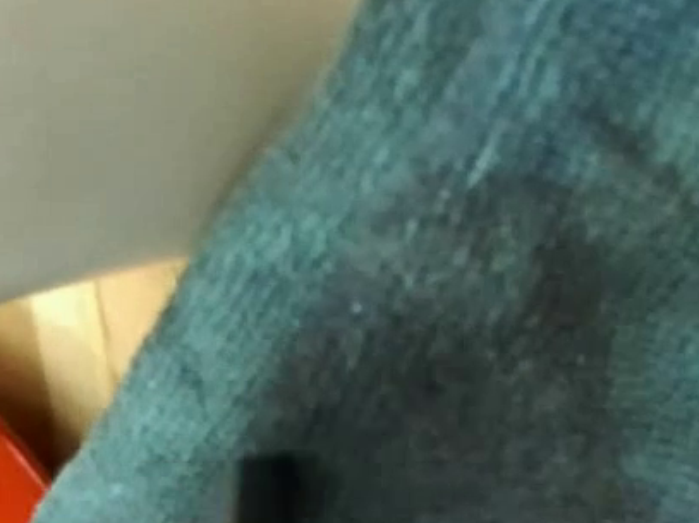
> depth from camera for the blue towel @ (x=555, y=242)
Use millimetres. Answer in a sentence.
The blue towel @ (x=555, y=242) appears at a camera distance of 154 millimetres.
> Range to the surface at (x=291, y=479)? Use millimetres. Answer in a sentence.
From the viewpoint of this photo, the surface at (x=291, y=479) is 151 millimetres away.
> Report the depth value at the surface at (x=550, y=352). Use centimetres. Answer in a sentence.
From where the picture was taken, the surface at (x=550, y=352) is about 16.0 centimetres away.
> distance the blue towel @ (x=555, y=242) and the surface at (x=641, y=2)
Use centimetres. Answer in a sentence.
Going straight from the blue towel @ (x=555, y=242) to the surface at (x=641, y=2) covers 2.9 centimetres.
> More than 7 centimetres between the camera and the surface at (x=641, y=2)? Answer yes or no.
Yes
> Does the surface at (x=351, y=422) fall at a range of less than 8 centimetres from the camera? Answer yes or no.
No
